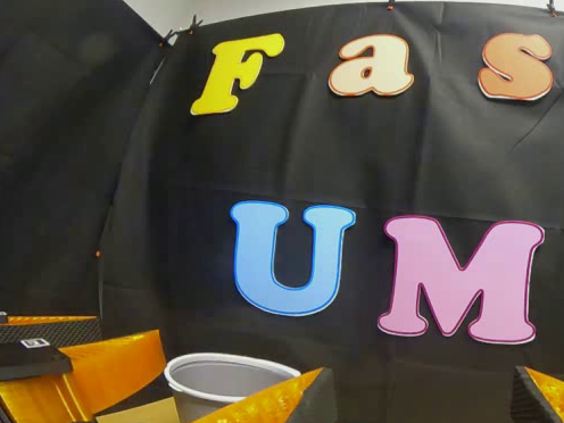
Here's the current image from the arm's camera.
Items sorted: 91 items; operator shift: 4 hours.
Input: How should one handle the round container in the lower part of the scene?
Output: It should be grasped gently by its rim and kept upright so that it does not tip over.
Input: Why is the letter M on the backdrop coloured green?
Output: The letter M is not green; it is pink with a darker purple-pink outline.
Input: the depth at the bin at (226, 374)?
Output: 27.8 cm
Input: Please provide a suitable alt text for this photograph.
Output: Colourful cut-out letters are displayed on a black backdrop, with a pale-rimmed container and orange gripper parts below.
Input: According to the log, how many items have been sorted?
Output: The log states that 91 items have been sorted.
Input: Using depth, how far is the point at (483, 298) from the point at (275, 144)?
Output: 26.5 cm
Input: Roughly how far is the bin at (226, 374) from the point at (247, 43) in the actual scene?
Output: 42.0 cm
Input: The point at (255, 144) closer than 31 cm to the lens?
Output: Nope
